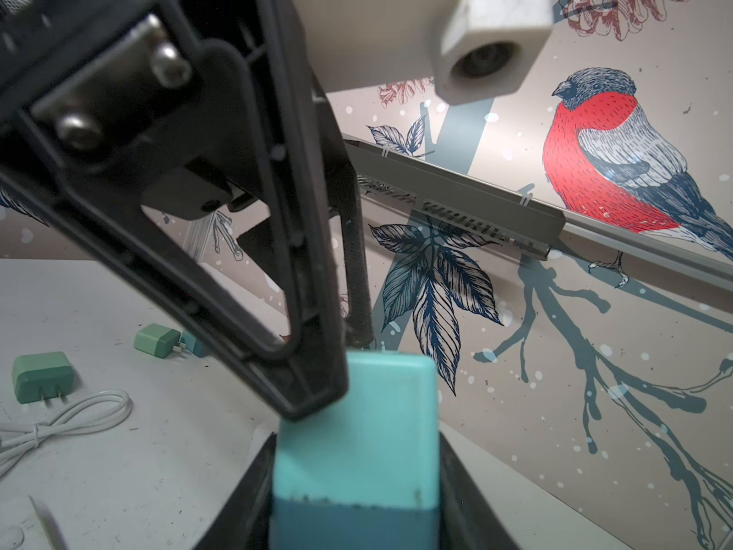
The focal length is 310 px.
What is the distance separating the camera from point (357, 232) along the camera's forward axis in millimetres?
143

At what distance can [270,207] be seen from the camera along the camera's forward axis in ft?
0.194

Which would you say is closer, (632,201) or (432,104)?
(632,201)

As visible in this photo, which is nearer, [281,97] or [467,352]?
[281,97]

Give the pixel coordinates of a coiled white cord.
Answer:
[36,429]

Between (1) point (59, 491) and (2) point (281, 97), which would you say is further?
(1) point (59, 491)

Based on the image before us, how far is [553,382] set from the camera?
579mm

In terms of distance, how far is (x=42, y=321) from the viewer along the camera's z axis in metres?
0.407

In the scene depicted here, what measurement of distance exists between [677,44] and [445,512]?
0.764 metres

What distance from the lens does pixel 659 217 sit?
520 mm

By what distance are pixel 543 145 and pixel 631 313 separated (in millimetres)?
312

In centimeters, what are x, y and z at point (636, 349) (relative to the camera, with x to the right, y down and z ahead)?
(44.8, 11.5, 53.3)

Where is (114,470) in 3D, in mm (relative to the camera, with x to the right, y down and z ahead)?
(-237, 171, 282)

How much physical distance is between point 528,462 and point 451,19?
0.698m

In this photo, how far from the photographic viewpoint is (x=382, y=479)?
73 mm

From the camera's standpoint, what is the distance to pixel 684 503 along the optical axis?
50.9 centimetres

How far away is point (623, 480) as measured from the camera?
53.9 centimetres

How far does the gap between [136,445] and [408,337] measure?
493 millimetres
